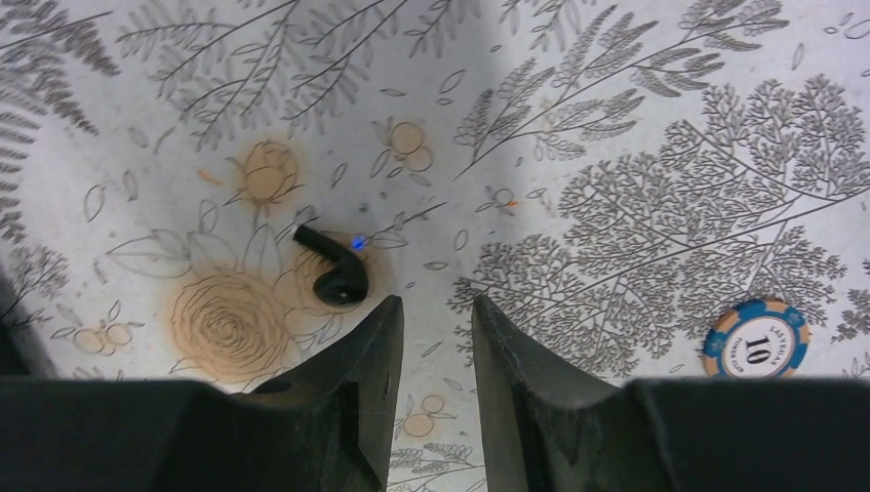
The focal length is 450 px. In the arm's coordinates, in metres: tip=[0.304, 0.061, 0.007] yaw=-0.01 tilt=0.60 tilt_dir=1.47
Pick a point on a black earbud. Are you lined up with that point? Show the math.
Black earbud: pixel (343, 284)
Where the gripper would land if it went straight down: (436, 299)
Offset right in the image ≈ -0.031 m
Offset up in the image ≈ 0.007 m
Image right, in the arm's axes = (cos(yaw), sin(yaw)) = (cos(-0.01), sin(-0.01)) = (1.000, -0.010)
Image up, in the arm's axes = (-sin(yaw), cos(yaw)) = (0.010, 1.000)
Move = offset right × image right + offset up × image up = -0.031 × (1.000, -0.010) + 0.007 × (0.010, 1.000) = (-0.031, 0.007) m
Goal = tip + move = (0.304, 0.061) + (-0.031, 0.007) = (0.273, 0.068) m
Length of the move = √((-0.031)² + 0.007²) = 0.032 m
Lined up (within 0.02 m)? 0.032 ≥ 0.02, so no
